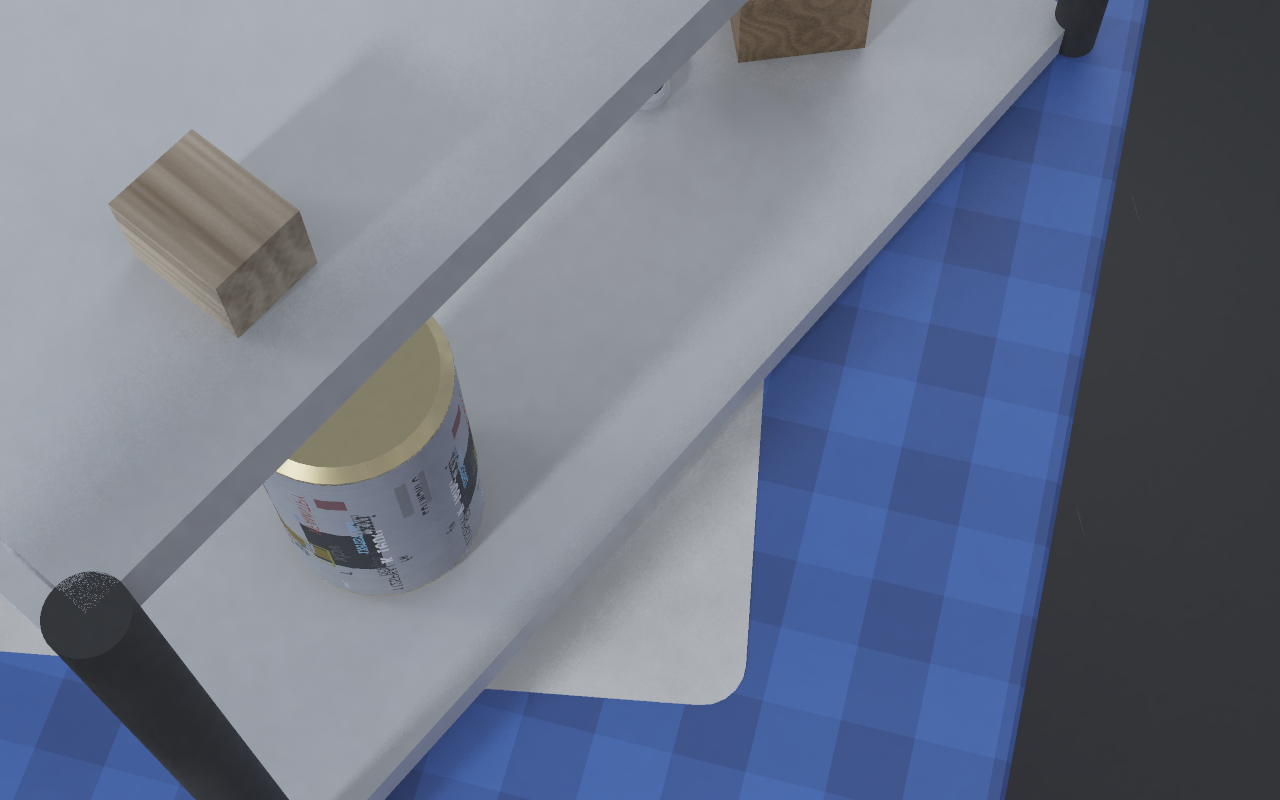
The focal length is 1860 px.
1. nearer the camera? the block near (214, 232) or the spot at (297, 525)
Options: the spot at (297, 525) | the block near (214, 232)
the block near (214, 232)
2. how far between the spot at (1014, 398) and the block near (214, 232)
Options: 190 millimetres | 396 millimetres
396 millimetres
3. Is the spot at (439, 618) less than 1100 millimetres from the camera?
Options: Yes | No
Yes
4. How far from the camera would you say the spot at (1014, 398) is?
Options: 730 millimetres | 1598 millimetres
730 millimetres
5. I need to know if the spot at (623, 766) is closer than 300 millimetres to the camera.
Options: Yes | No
No
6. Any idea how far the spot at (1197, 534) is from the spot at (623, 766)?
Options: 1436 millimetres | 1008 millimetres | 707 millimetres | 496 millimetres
1008 millimetres
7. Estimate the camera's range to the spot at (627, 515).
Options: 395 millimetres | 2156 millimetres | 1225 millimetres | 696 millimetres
696 millimetres
